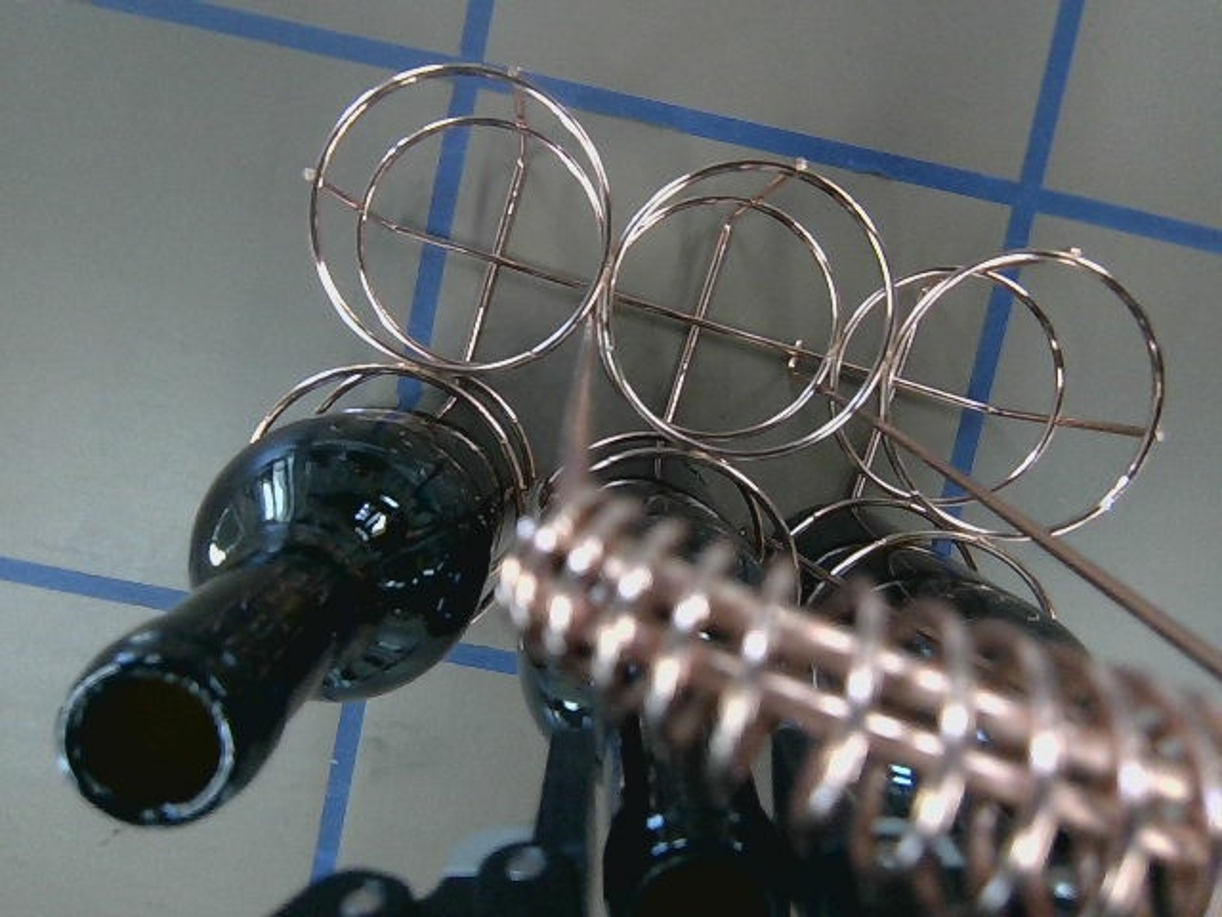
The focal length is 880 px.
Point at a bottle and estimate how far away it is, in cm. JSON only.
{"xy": [346, 535], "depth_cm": 19.2}
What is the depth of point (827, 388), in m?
0.367
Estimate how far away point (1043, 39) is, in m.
0.362
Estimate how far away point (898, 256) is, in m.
0.370
